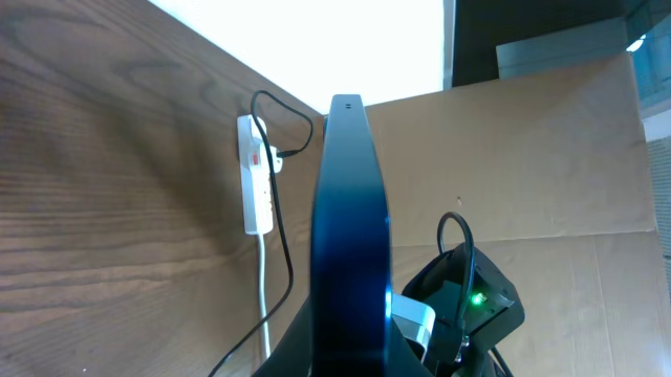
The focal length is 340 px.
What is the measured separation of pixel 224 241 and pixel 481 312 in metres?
0.39

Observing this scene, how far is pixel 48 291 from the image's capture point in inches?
11.14

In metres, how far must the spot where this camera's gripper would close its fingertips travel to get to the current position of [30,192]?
0.31

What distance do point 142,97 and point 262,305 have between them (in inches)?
14.87

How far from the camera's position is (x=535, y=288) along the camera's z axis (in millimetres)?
824

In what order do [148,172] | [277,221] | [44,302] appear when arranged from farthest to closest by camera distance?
1. [277,221]
2. [148,172]
3. [44,302]

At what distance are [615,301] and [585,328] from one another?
0.09 meters

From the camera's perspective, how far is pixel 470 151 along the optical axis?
34.73 inches

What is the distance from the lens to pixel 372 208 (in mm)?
61

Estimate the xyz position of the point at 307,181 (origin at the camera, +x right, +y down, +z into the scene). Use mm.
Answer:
(-78, -18, 868)

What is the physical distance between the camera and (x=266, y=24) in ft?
1.70

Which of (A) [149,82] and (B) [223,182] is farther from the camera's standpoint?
(B) [223,182]

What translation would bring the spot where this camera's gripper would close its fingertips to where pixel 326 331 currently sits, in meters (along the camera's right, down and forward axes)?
(-0.001, -0.010, -0.039)

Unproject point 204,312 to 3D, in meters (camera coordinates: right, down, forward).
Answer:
(-0.181, 0.168, 0.459)

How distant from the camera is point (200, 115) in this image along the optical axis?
49.7 centimetres

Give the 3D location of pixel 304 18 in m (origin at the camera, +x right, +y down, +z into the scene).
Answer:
(-0.051, -0.258, 0.513)

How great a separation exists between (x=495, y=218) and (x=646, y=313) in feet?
1.20

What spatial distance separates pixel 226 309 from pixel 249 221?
0.14 meters

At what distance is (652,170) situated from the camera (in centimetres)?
74.6

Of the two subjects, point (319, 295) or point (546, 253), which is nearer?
point (319, 295)

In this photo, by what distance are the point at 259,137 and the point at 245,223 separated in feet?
0.49

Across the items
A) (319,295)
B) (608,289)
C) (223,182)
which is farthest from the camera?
(608,289)

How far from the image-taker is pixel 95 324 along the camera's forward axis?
0.32 m

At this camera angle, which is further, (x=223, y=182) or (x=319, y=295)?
(x=223, y=182)

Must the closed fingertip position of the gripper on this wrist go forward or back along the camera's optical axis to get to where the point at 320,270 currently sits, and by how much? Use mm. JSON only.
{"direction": "back", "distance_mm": 39}

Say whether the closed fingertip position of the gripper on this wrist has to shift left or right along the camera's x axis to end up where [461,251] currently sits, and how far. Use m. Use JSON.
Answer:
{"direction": "right", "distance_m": 0.102}

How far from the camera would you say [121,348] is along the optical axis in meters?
0.34
